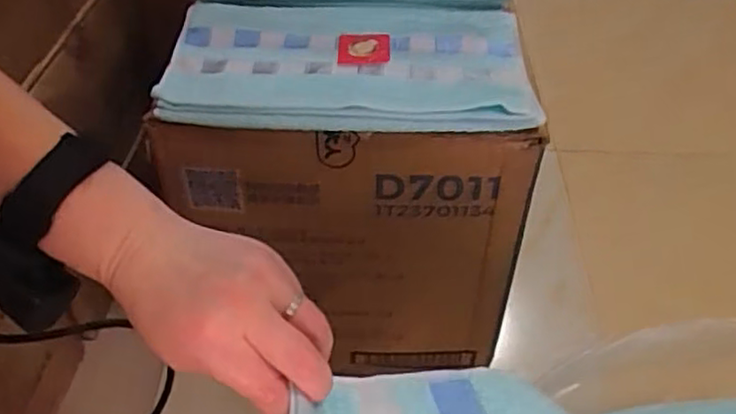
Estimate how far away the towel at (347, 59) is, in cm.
65.8
